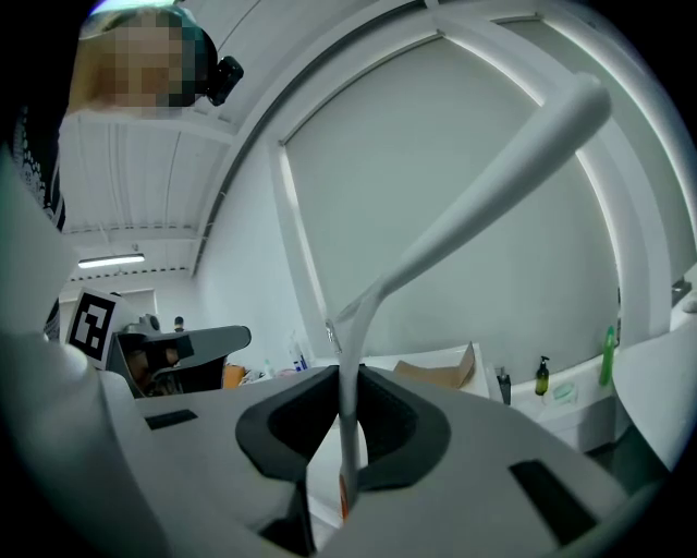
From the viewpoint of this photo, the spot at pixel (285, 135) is 1.090 m away.
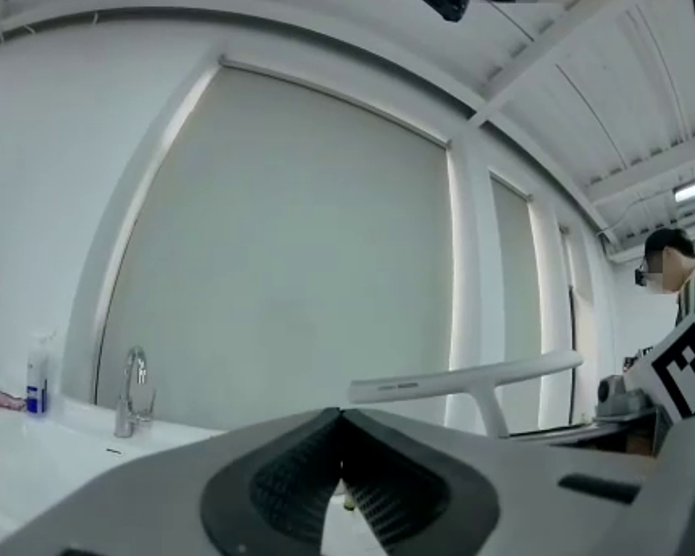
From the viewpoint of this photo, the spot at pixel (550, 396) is 1.435 m away.
